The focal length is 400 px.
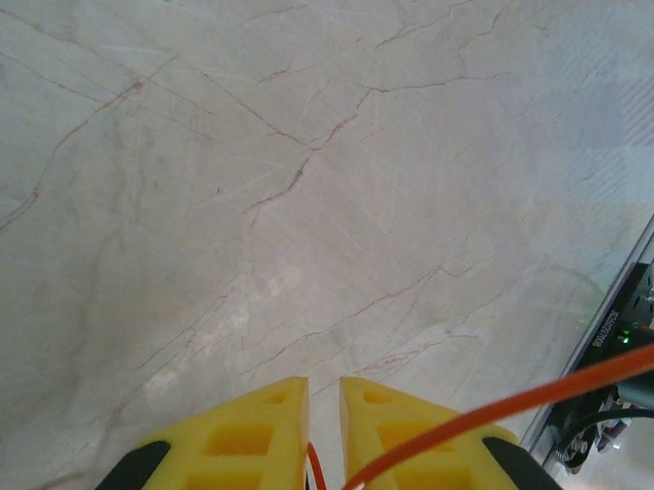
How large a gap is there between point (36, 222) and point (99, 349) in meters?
0.035

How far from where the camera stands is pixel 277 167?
12.9 cm

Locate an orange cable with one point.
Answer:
[510,405]

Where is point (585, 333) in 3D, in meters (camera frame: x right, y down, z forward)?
(0.209, 0.069, 0.314)

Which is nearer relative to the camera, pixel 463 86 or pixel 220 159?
pixel 220 159

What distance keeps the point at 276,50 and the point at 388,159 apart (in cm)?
6.0

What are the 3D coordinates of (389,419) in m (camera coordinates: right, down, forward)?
(0.012, 0.030, 0.070)

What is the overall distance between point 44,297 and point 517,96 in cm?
22.7

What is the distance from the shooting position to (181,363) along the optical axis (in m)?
0.117

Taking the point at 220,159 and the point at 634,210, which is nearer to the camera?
the point at 220,159

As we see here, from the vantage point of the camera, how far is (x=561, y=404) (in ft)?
0.974

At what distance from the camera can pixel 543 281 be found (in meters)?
0.257

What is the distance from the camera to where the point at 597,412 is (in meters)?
0.314

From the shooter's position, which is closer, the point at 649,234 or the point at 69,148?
the point at 69,148

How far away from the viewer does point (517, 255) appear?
0.232 meters

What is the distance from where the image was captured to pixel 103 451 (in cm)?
10.6

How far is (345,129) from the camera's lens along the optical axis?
0.144 metres

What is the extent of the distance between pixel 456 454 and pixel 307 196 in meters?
0.095
